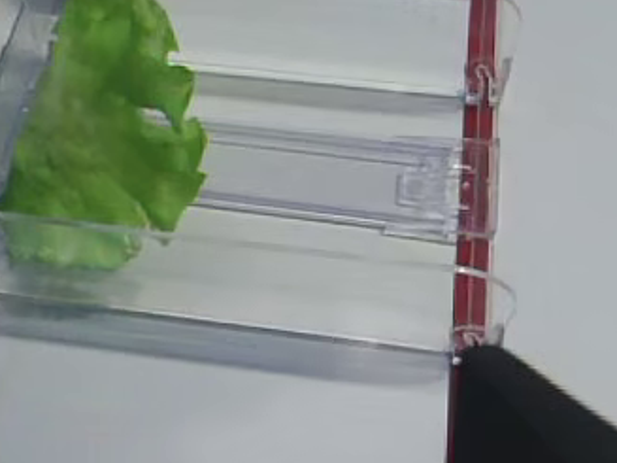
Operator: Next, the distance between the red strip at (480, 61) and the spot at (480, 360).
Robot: approximately 10.3 in
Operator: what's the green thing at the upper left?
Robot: It's a leaf of lettuce.
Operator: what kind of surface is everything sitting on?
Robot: It's a plain white surface.
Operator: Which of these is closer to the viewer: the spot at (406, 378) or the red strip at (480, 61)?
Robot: the spot at (406, 378)
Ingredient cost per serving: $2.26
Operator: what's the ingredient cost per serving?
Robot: The ingredient cost is $2.26 per serving.
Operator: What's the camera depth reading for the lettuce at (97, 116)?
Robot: approximately 10.6 in
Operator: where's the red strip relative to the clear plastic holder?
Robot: The red strip runs along the right end of the clear plastic holder.
